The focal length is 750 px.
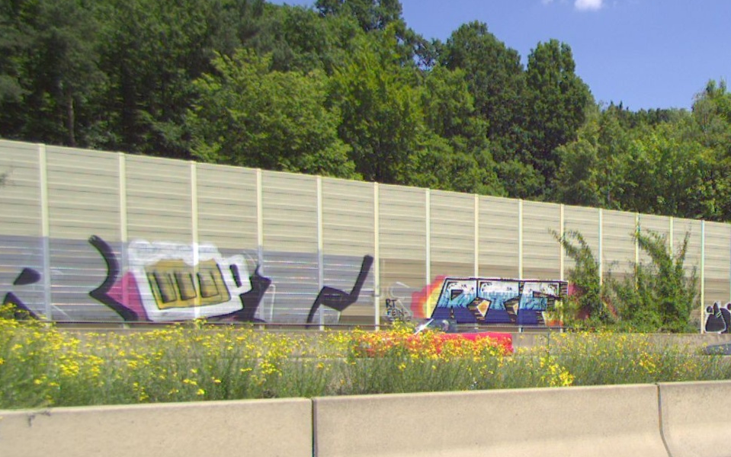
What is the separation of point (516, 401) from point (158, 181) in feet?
66.3

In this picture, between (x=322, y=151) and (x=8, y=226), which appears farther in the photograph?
(x=322, y=151)

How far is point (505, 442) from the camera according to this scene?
6399 millimetres

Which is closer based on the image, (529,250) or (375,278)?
(375,278)

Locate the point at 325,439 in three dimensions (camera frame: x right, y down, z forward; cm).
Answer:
(-30, 156, 583)

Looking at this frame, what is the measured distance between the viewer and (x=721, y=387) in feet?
24.2

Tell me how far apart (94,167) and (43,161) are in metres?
1.27

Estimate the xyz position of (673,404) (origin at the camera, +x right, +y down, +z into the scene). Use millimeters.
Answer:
(3082, 1679, 7045)

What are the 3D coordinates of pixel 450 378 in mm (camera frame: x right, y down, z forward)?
(799, 1355, 7028)

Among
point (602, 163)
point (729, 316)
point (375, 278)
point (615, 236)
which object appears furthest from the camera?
point (602, 163)

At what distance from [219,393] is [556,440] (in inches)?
117

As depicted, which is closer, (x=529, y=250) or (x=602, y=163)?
(x=529, y=250)

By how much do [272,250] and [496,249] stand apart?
8610mm

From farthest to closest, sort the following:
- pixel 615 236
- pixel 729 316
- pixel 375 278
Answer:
pixel 729 316 > pixel 615 236 > pixel 375 278

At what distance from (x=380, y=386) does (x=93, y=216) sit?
19106mm

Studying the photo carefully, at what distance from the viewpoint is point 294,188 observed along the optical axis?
2654cm

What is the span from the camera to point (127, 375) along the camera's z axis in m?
6.18

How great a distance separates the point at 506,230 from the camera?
29.3 meters

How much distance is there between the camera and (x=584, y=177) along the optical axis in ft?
132

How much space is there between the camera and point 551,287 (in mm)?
29876

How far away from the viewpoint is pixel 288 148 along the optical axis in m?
39.1

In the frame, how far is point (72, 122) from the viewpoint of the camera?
4941cm

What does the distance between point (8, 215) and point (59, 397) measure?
770 inches
